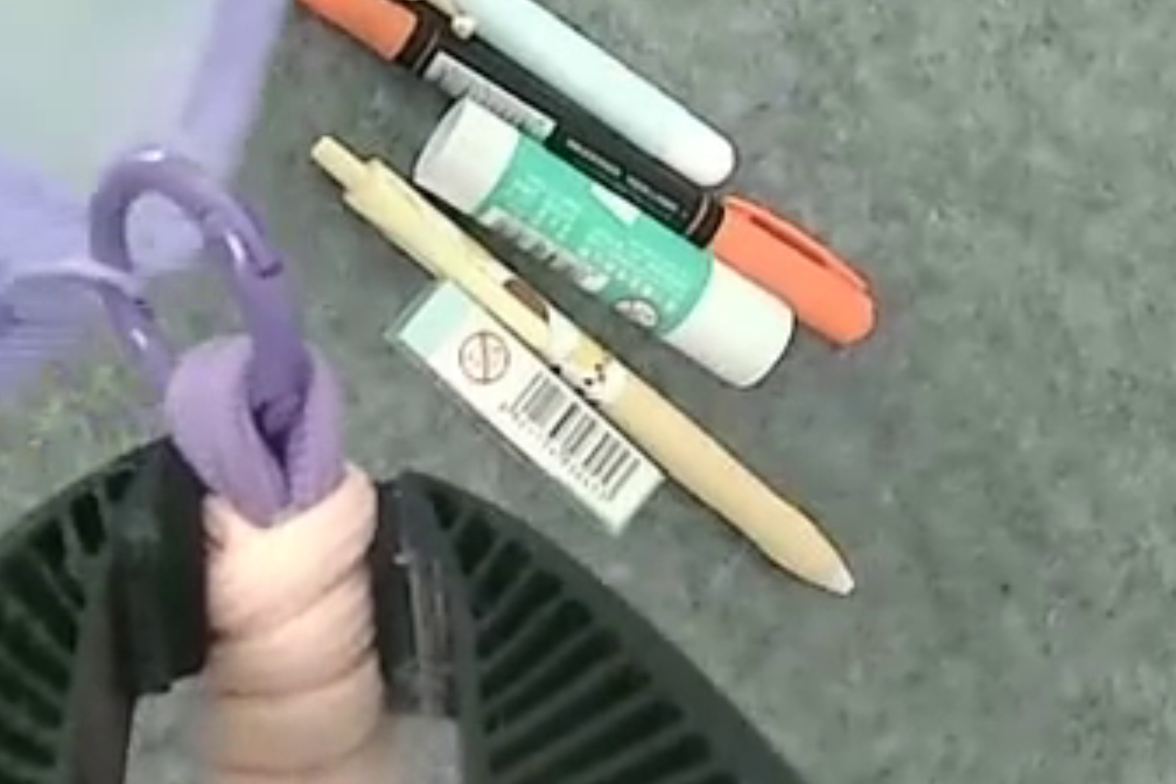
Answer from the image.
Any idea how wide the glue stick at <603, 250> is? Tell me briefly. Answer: The true width of the glue stick at <603, 250> is 2 centimeters.
